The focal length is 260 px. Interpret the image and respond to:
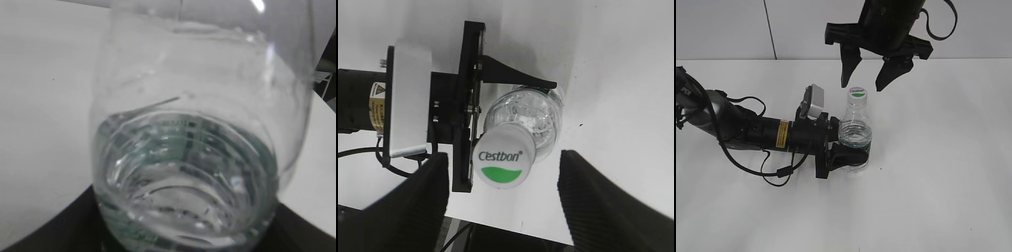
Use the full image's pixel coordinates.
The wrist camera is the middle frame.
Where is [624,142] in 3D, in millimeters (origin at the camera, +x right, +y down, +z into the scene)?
(129, 30, 286)

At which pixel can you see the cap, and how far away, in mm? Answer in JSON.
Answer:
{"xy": [501, 161], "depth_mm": 125}

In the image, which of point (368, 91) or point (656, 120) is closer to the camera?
point (368, 91)

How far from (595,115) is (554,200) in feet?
0.388

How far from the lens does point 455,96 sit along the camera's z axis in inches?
8.15

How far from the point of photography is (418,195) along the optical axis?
8.3 centimetres

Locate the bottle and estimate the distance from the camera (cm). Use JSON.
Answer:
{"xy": [532, 118], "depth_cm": 17.9}

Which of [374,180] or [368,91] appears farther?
[374,180]

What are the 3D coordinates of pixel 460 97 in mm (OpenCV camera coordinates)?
(-38, -15, 207)

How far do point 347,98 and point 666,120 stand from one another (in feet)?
0.992

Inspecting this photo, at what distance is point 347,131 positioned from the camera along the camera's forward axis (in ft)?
0.767

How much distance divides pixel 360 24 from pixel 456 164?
0.726 feet

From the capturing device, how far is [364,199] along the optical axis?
1.296 ft

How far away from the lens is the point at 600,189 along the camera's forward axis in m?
0.084

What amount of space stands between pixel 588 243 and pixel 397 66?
0.128 m

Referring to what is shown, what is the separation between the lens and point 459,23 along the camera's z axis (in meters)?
0.290

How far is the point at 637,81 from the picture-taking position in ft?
0.874

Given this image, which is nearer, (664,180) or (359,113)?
(359,113)

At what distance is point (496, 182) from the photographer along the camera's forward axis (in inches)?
5.03
